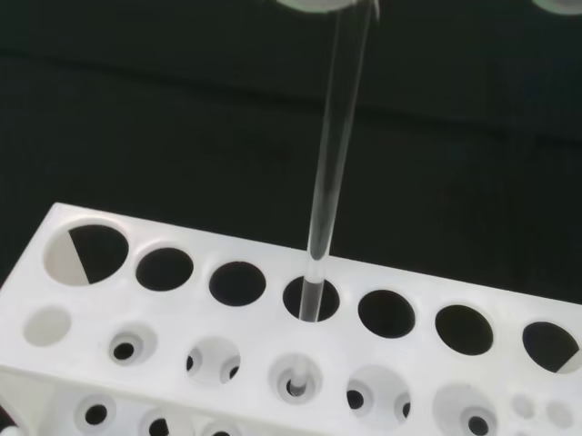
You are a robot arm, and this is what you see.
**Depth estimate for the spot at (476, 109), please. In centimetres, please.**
That's 42.8 centimetres.

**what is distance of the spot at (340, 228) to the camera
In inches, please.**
The depth is 13.5 inches.

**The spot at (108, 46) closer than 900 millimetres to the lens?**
yes

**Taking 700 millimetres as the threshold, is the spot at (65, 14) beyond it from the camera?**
no

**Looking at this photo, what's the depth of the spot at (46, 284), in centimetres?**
Its depth is about 20.3 centimetres.

